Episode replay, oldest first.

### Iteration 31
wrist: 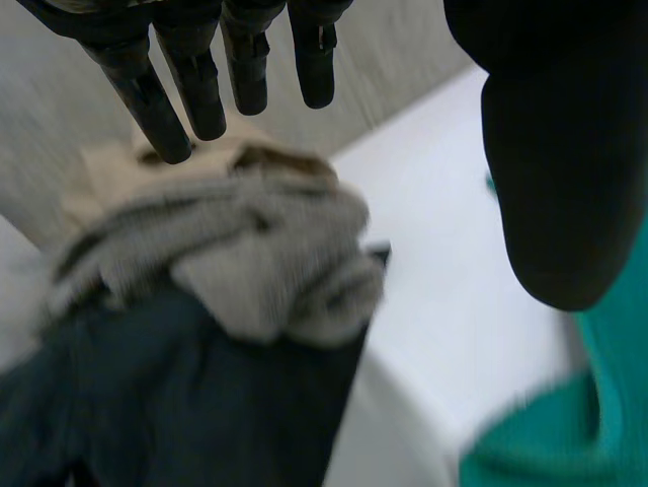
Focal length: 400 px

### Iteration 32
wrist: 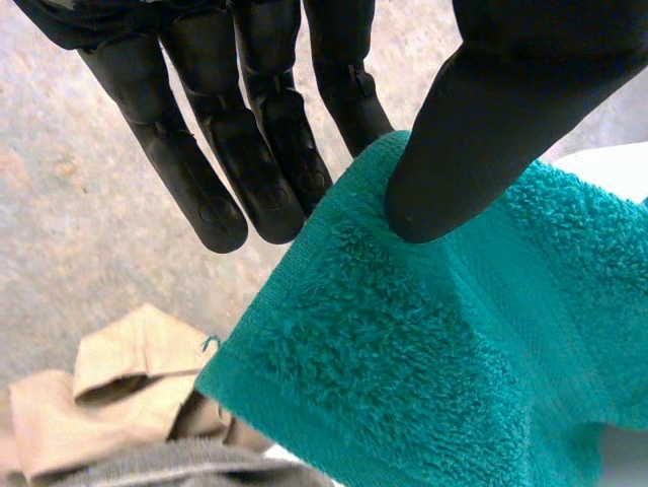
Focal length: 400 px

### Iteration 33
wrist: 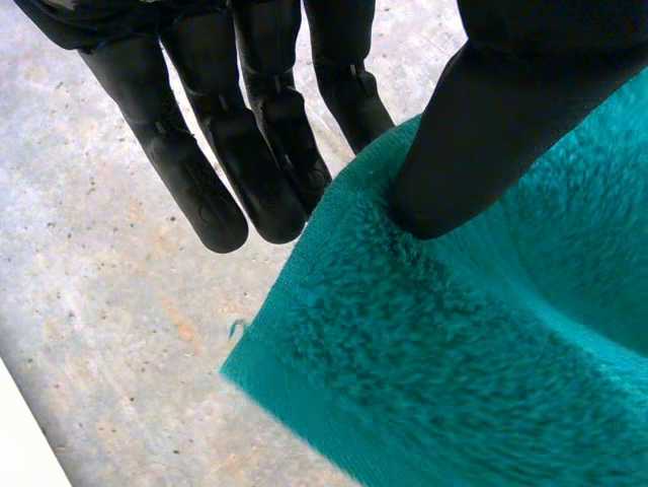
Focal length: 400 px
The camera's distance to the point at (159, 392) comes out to 541 mm.
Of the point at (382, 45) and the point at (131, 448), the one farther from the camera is the point at (382, 45).
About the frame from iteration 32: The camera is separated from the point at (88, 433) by 361 mm.
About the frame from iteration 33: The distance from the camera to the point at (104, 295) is 587 mm.
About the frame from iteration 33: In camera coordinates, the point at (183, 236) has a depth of 585 mm.
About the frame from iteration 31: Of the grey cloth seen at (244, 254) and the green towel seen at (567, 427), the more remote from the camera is the grey cloth.
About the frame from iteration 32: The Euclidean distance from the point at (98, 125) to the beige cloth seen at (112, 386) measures 329 mm.
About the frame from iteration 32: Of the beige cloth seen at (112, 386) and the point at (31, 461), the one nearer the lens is the point at (31, 461).
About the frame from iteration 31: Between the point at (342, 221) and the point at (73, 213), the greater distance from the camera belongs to the point at (73, 213).
